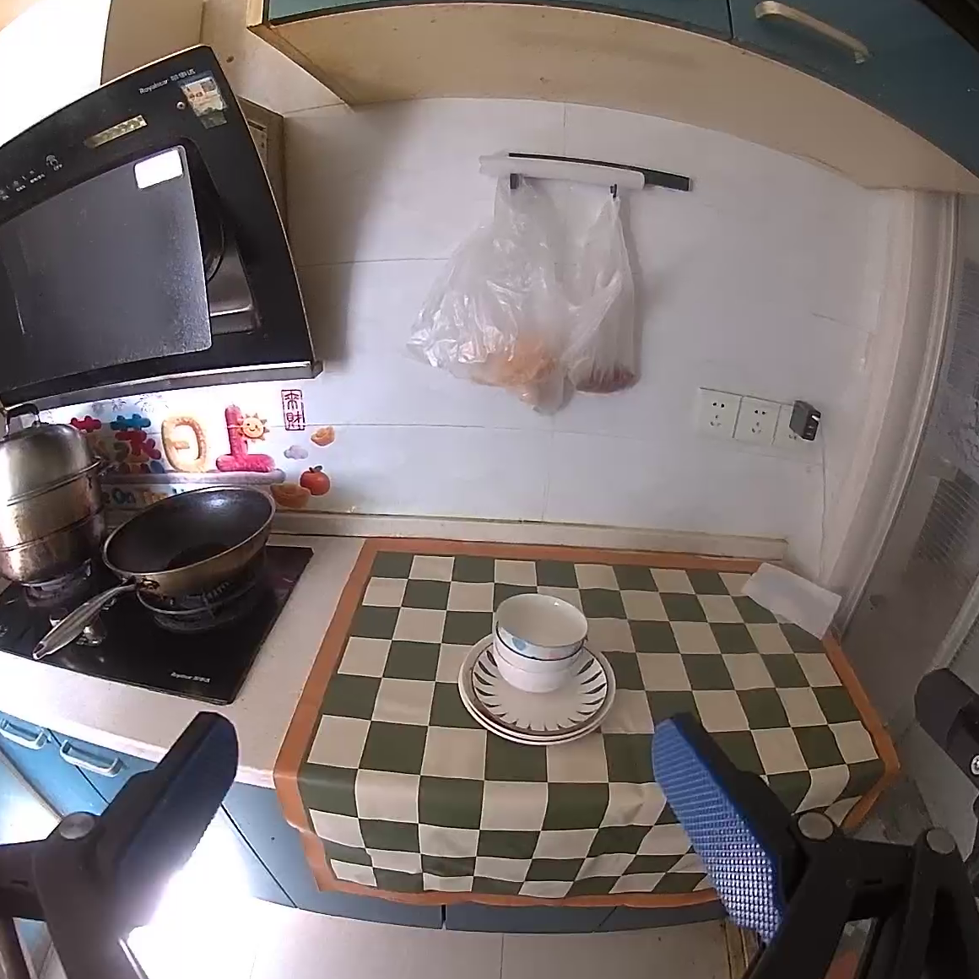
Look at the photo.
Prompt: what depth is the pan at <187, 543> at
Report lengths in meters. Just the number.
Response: 0.867

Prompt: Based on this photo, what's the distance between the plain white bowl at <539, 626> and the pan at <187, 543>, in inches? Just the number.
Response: 25.3

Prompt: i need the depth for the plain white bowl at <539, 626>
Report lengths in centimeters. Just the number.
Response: 63.9

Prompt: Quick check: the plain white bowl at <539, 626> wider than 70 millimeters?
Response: yes

